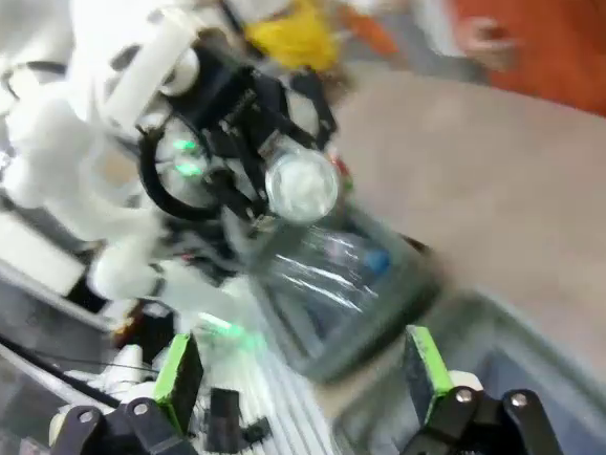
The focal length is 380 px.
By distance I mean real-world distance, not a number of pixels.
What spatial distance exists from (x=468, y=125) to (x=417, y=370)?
63.5 cm

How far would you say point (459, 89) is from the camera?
724 millimetres

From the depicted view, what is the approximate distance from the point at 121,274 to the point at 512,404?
0.920m

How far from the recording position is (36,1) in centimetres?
199.7

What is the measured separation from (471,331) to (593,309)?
0.477 feet

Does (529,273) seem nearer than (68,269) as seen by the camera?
Yes

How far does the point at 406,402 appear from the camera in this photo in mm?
396

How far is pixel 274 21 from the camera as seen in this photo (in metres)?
2.224

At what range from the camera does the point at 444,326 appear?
36.9cm

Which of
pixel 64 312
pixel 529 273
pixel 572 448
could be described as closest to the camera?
pixel 572 448

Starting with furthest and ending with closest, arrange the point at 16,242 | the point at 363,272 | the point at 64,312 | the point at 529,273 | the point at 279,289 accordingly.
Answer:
1. the point at 64,312
2. the point at 16,242
3. the point at 279,289
4. the point at 363,272
5. the point at 529,273

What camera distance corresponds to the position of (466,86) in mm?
713

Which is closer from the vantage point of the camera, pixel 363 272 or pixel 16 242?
pixel 363 272

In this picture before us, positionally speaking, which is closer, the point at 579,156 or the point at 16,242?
the point at 579,156

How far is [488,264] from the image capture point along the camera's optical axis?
45.3 centimetres

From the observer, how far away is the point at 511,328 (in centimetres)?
35.5

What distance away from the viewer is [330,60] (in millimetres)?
2410

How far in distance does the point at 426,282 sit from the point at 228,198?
0.279 metres

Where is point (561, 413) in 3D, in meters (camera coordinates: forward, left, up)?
(0.274, -0.250, -0.175)

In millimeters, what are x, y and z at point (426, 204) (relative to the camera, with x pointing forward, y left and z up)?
(599, -201, 37)

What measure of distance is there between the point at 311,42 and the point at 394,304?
2276 millimetres

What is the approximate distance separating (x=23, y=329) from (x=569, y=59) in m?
4.441

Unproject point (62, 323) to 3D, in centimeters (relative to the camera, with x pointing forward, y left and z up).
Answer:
(364.8, 274.4, -107.9)
